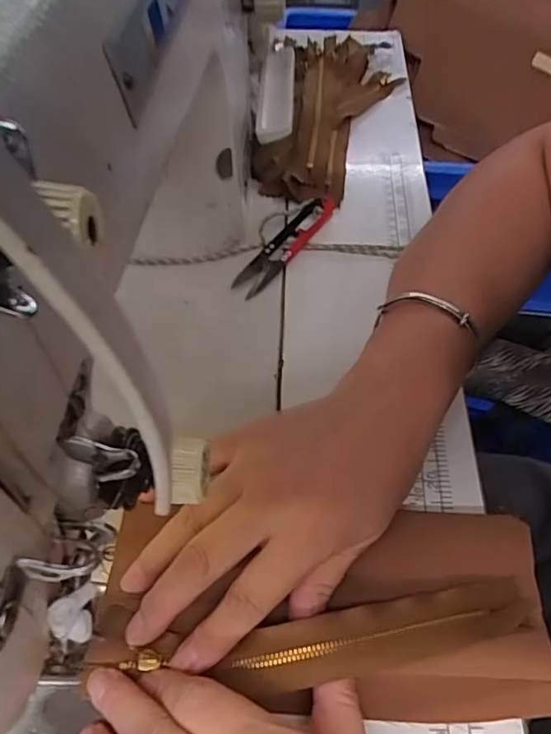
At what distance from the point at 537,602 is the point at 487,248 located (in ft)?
0.646

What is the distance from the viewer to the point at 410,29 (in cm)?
60.3

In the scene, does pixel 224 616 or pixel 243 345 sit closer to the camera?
pixel 224 616

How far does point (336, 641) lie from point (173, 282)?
25.1cm

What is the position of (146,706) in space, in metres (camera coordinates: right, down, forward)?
(-0.051, 0.135, 0.212)

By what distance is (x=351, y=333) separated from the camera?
396mm

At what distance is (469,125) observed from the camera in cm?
64.2

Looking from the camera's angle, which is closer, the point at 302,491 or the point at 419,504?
the point at 302,491

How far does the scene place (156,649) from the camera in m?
0.243

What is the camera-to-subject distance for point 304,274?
399 mm

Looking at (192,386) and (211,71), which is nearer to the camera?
(211,71)

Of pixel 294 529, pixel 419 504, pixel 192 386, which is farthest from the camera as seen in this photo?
pixel 192 386

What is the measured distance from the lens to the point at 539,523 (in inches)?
16.96

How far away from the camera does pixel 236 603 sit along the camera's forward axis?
232mm

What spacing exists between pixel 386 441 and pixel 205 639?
11.9 centimetres

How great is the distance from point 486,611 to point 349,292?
0.756 feet

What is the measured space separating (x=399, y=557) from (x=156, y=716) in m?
0.131

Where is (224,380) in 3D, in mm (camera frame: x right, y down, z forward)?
(-32, 9, 347)

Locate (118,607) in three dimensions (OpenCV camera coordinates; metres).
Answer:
(-0.074, 0.114, 0.258)

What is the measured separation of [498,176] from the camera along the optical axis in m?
0.350

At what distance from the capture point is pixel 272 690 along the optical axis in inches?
8.87

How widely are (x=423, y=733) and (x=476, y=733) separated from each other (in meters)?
0.022

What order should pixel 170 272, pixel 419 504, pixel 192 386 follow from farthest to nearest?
1. pixel 170 272
2. pixel 192 386
3. pixel 419 504
